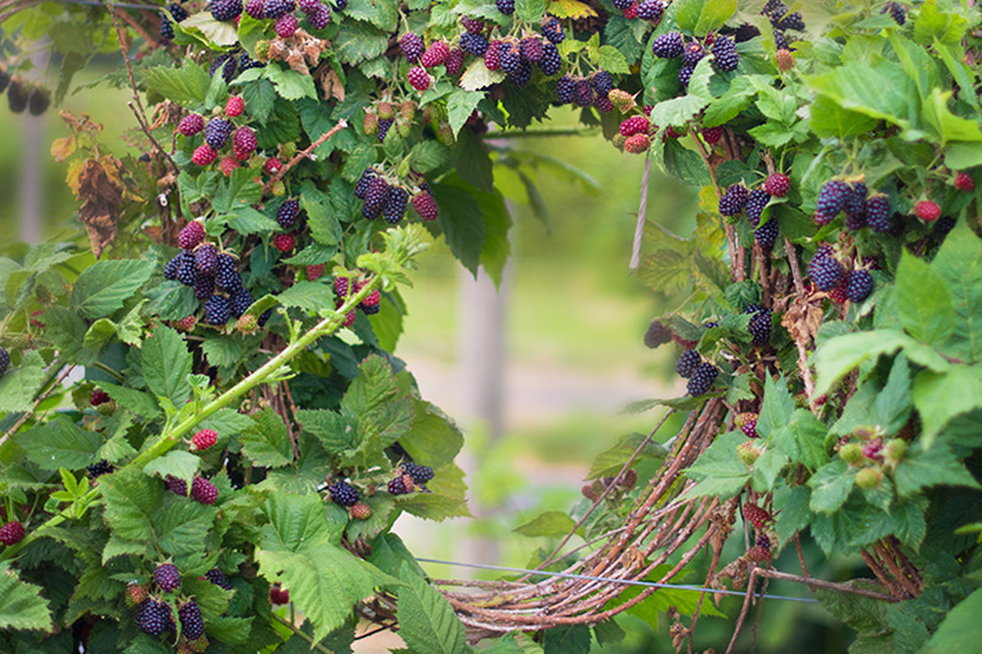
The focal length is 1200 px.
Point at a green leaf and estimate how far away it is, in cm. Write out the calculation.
Position in the image: (924, 302)
Opposite edges: (905, 253), (941, 343)
Size in the image = √((941 - 905)² + (343 - 253)²) = 97 px
Actual size ≈ 7.0 cm
Distance = focal length × actual size / size in the image = 1200 × 7.0 / 97 = 86.6 cm
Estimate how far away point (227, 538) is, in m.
1.11
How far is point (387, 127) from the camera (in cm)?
117.8
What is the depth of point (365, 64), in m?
1.17
